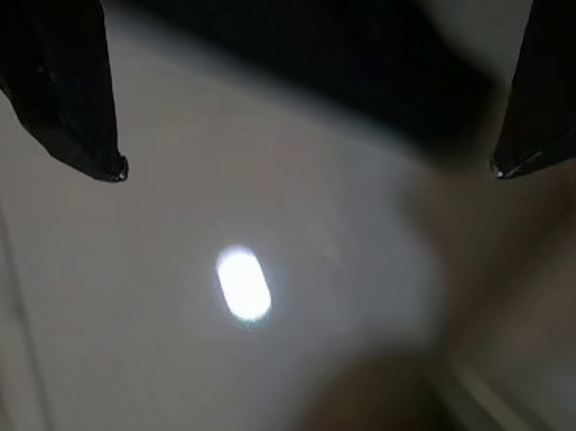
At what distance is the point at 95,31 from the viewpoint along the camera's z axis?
9.4 cm

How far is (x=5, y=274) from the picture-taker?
24.76 inches

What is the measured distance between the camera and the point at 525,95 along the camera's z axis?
10.5 centimetres

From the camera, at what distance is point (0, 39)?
0.241 feet

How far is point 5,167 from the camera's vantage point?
615 mm

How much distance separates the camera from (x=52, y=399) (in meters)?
0.645

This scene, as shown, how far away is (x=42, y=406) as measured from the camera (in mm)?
640

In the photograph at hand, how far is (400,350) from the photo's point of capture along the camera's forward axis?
803 millimetres

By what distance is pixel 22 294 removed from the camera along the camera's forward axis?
63.6 cm
